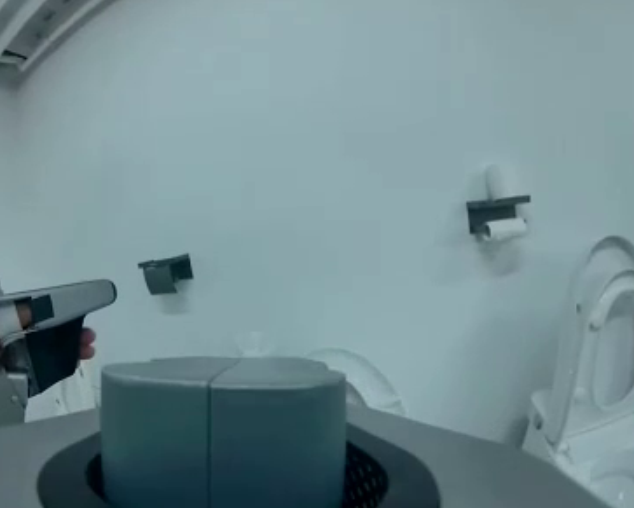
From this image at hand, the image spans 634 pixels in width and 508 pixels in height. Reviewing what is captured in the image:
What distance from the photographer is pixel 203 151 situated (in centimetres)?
85.3

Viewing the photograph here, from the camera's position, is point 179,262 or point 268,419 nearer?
point 268,419

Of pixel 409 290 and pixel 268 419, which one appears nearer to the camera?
pixel 268 419

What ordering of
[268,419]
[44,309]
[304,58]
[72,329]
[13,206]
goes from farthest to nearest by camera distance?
[13,206] → [304,58] → [72,329] → [44,309] → [268,419]

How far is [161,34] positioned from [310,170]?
896mm

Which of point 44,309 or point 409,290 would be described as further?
point 409,290

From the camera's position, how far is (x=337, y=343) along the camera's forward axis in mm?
892

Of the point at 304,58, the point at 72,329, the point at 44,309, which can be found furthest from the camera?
the point at 304,58

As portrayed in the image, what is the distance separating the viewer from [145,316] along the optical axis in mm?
954

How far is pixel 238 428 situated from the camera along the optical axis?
56 mm

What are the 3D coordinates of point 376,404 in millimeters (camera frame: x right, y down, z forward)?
(145, 328, 550)

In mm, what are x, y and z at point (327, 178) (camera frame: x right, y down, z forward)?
(38, -236, 835)

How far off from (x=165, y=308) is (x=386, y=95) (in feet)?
3.688

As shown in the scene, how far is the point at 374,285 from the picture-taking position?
859 mm

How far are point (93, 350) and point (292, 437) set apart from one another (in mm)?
244

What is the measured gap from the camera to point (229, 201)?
86.8 cm

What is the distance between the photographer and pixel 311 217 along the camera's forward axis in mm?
852

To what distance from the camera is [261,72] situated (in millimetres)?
805

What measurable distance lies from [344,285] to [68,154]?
4.715 ft

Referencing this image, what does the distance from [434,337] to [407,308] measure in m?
0.140

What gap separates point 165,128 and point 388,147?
81.0 cm

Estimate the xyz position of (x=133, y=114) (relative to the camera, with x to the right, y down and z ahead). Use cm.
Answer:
(-72.8, -61.2, 85.5)

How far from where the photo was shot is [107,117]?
34.05 inches
